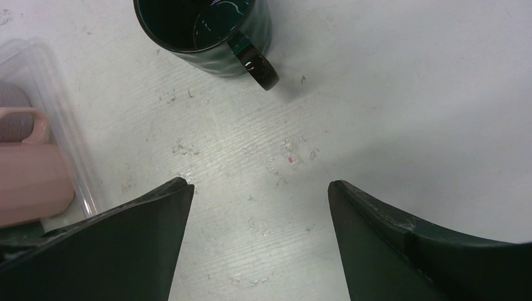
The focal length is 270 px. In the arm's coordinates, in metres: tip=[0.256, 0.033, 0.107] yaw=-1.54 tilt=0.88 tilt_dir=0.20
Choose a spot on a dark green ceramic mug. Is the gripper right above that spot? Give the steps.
Dark green ceramic mug: pixel (213, 31)
Spot straight below the gripper: (283, 168)
Error right in the image ≈ -0.067 m
Error up in the image ≈ 0.131 m
Image right, in the arm's axes = (cos(yaw), sin(yaw)) = (cos(-1.54), sin(-1.54)) = (0.031, -1.000)
Image up, in the arm's axes = (-sin(yaw), cos(yaw)) = (1.000, 0.031)
Move = error right * image right + error up * image up = -0.067 * (0.031, -1.000) + 0.131 * (1.000, 0.031) = (0.129, 0.071) m
Goal = tip + move = (0.256, 0.033) + (0.129, 0.071) = (0.385, 0.104) m
Length of the move = sqrt(0.129^2 + 0.071^2) = 0.147 m
Lined up (within 0.02 m)? 0.147 >= 0.02, so no
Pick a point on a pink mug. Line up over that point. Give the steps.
Pink mug: pixel (36, 184)
Spot straight below the gripper: (283, 168)
Error right in the image ≈ -0.229 m
Error up in the image ≈ -0.016 m
Image right, in the arm's axes = (cos(yaw), sin(yaw)) = (cos(-1.54), sin(-1.54)) = (0.031, -1.000)
Image up, in the arm's axes = (-sin(yaw), cos(yaw)) = (1.000, 0.031)
Move = error right * image right + error up * image up = -0.229 * (0.031, -1.000) + (-0.016) * (1.000, 0.031) = (-0.023, 0.229) m
Goal = tip + move = (0.256, 0.033) + (-0.023, 0.229) = (0.233, 0.262) m
Length of the move = sqrt((-0.023)^2 + 0.229^2) = 0.230 m
Lined up to begin with (within 0.02 m)? 0.230 >= 0.02, so no
